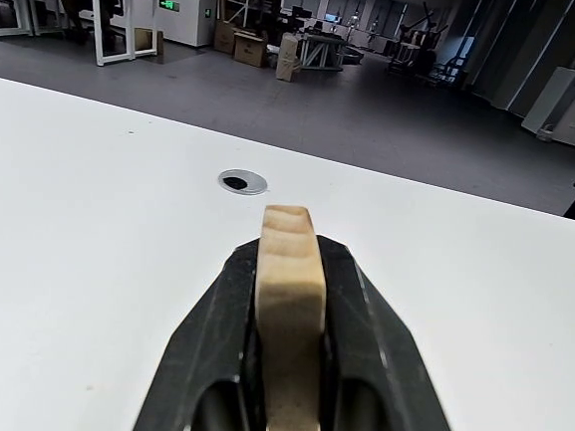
[request] Tell me how far into the scene point (16, 86) sits, measured from the camera. Report lengths in meters.
[reply] Approx. 0.398 m
[request] depth check: point (54, 269) beyond point (359, 198)? Answer yes or no.
[reply] No
[request] Which is nearer to us in this shot, point (309, 391) or point (175, 289)?
[reply] Point (309, 391)
[request] Does point (8, 320) or point (248, 209) sit farther from the camera?
[reply] Point (248, 209)
[request] Tell me the distance between point (54, 269) and point (16, 86). Report lengths in meters.
[reply] Approx. 0.349 m
[request] Straight-line distance, point (175, 289) to point (359, 198) (meters)?
[reply] Approx. 0.230 m
